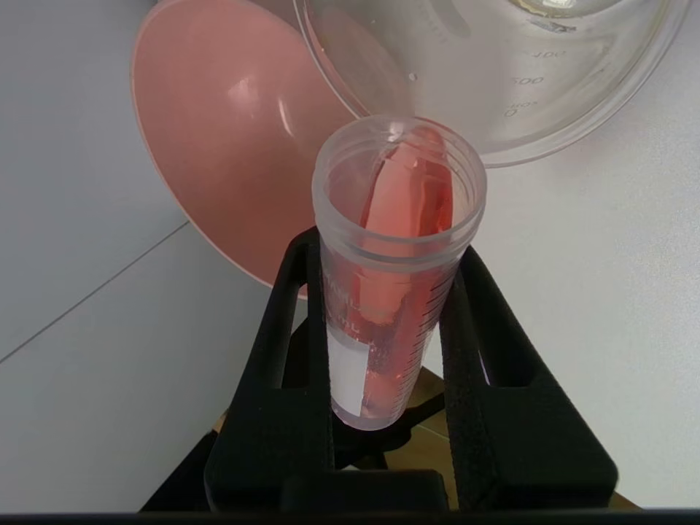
does the camera sit more than 60 cm from point column 12, row 129
A: No B: Yes
Answer:
A: No
does the camera sit more than 10 cm from point column 592, row 88
A: Yes B: No
Answer:
A: Yes
does the camera sit more than 22 cm from point column 553, row 339
A: No B: Yes
Answer:
B: Yes
does the camera sit more than 20 cm from point column 77, row 448
A: Yes B: No
Answer:
A: Yes
does the camera sit more than 10 cm from point column 402, row 92
A: No B: Yes
Answer:
B: Yes
does the camera sit more than 10 cm from point column 48, row 348
A: Yes B: No
Answer:
A: Yes
Work out how far point column 235, row 351 is from the camera's viewpoint.
A: 259 cm B: 34 cm C: 67 cm D: 132 cm
Answer:
C: 67 cm
